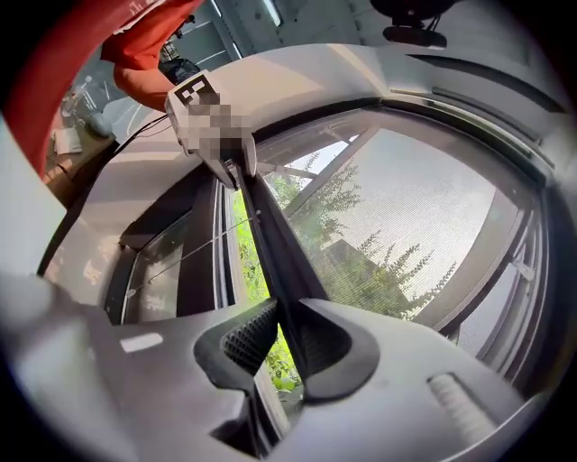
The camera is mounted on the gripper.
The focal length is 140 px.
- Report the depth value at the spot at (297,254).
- about 0.128 meters
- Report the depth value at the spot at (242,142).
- about 0.212 meters
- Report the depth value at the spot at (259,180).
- about 0.210 meters
